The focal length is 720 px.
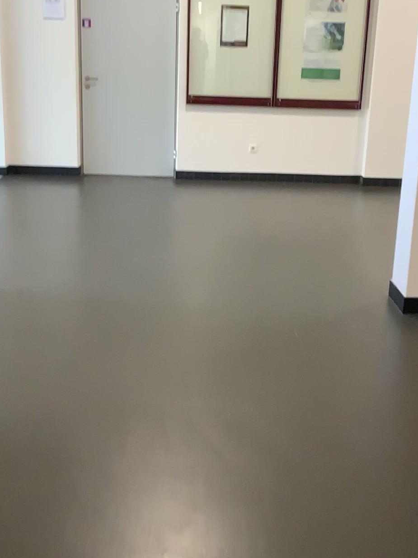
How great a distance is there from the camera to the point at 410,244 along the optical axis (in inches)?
155

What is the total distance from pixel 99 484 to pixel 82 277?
2.13 m

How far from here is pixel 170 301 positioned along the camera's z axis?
4.06 metres

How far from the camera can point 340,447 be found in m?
2.68

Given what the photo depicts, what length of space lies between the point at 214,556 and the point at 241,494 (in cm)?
31

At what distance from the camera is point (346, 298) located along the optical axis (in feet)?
13.7

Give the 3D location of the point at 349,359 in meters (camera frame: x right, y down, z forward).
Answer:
(0.66, 0.38, 3.42)

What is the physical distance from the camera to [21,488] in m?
2.39

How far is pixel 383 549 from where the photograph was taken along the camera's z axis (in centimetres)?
216

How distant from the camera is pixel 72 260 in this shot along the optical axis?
15.5 ft

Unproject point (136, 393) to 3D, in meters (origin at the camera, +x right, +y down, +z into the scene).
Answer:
(-0.30, 0.47, 3.03)

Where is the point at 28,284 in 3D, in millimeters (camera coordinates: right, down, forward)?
(-1056, 31, 4265)

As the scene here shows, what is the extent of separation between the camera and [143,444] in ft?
8.75

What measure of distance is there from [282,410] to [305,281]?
1.61 m

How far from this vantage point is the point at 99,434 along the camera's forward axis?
2.72 m
